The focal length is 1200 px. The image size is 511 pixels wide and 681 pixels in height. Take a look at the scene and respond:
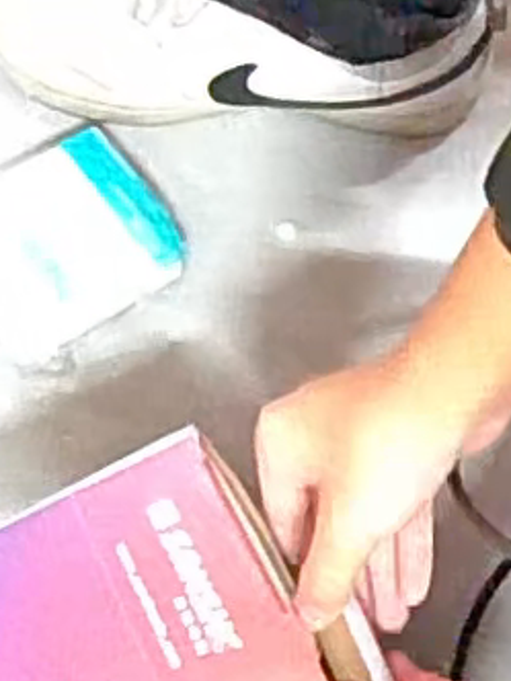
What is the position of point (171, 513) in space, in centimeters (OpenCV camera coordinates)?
(-3.0, 6.1, 43.0)

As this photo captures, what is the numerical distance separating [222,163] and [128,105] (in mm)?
54

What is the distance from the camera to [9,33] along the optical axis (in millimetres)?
578

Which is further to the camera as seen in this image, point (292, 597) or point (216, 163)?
point (216, 163)

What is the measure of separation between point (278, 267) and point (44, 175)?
11.9 cm

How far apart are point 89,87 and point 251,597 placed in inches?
10.57

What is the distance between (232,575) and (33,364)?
0.539ft

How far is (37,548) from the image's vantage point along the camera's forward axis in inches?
16.79

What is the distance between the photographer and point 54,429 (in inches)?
21.78

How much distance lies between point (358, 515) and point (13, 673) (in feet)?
0.428

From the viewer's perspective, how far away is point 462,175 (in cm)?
58.8

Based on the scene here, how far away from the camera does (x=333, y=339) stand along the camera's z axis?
570mm

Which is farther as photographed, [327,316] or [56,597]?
[327,316]

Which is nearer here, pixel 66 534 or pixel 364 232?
pixel 66 534

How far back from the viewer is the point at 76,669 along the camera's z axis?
412 mm

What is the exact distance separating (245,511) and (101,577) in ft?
0.183

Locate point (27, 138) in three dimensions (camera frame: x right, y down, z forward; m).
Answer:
(-0.113, -0.100, 0.586)

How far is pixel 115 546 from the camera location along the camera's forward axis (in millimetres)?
426

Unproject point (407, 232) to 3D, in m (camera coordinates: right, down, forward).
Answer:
(0.072, -0.052, 0.580)

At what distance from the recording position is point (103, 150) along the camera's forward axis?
55.8 cm

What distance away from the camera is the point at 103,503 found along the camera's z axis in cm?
43.0
